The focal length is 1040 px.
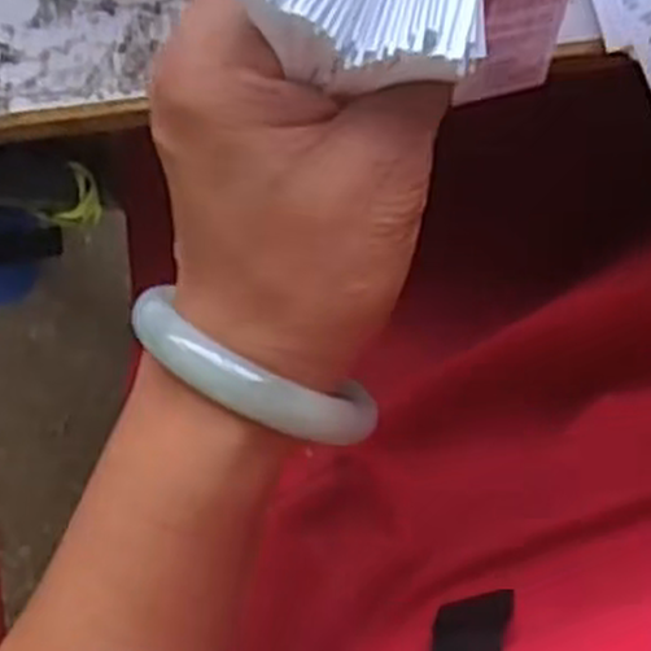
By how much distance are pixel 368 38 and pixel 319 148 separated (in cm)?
2.7

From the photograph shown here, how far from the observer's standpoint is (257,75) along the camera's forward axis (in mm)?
229

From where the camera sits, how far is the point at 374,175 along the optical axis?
0.24m

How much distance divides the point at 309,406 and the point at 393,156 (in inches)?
2.54

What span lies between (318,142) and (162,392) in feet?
0.25

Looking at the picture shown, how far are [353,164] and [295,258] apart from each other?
25 mm

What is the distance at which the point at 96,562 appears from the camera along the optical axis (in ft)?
0.90

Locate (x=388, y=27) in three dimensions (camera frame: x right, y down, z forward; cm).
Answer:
(1.4, -6.4, 22.6)

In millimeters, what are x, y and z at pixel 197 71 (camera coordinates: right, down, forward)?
(-28, -56, 230)

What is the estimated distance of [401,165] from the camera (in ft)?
0.79

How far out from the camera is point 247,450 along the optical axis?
0.26 m

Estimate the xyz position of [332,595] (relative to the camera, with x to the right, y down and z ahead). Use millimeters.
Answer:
(2, 92, 352)

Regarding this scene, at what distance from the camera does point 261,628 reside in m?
0.36

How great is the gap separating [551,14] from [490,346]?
12.6 centimetres

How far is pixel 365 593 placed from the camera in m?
0.35

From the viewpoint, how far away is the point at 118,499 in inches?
10.68

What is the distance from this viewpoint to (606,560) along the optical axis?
309mm
